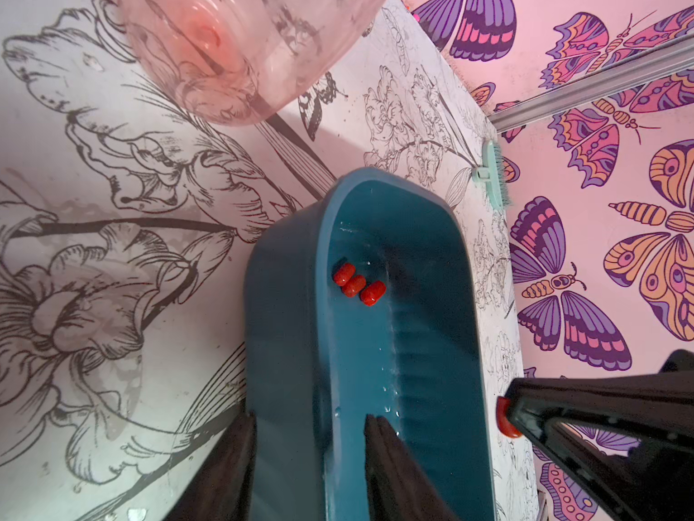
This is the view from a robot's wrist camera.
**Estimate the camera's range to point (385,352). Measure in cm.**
23.3 cm

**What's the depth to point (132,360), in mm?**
110 mm

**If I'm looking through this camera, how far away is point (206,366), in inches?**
5.2 in

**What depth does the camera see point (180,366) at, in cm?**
12.4 cm

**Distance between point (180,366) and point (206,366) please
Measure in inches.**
0.5 in

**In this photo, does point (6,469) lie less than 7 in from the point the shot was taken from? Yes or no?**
Yes

